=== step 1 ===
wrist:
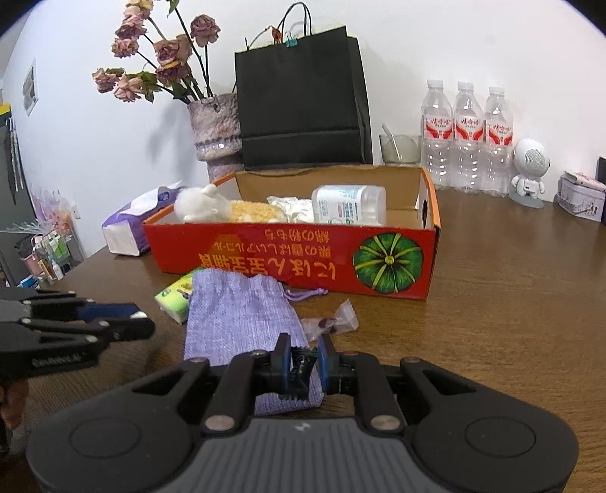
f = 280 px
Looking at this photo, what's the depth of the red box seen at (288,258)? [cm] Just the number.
25.9
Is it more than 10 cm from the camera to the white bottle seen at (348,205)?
Yep
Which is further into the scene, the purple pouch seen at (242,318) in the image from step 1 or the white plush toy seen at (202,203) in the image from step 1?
white plush toy
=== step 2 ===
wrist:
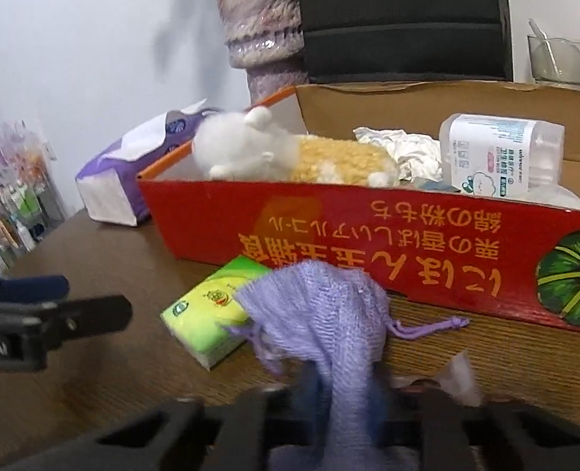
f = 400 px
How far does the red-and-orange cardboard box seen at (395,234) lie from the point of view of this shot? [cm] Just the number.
18.3
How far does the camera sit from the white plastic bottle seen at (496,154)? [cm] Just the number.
22.8
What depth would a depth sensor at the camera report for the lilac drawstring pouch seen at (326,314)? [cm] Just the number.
14.7
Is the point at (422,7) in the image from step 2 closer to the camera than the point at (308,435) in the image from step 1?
Nope
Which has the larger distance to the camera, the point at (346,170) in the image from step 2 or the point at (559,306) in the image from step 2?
point at (346,170) in the image from step 2
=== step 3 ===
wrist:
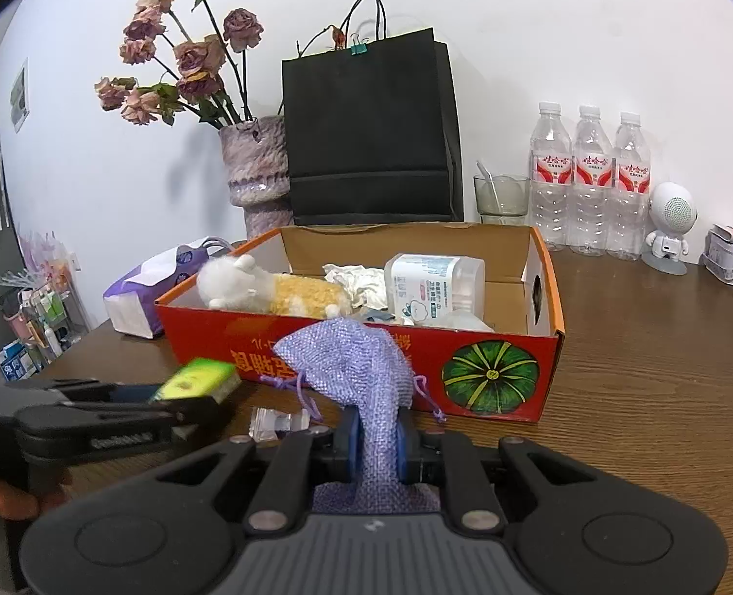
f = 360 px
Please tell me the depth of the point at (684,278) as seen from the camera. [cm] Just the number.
38.1
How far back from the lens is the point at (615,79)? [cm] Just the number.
37.9
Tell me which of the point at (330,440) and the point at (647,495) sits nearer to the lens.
point at (647,495)
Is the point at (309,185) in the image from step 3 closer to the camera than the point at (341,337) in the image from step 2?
Nope
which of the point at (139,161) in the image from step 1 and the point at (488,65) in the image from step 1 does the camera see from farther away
point at (139,161) in the image from step 1
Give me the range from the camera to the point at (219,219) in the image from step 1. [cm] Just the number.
30.2
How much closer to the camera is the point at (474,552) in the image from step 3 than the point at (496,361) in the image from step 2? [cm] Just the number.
11.6
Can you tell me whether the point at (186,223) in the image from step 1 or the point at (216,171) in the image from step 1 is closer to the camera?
point at (186,223) in the image from step 1
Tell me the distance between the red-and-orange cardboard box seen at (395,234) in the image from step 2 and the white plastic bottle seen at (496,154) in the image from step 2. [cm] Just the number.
10.8
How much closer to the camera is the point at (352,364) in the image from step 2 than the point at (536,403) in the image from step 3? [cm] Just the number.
8.1
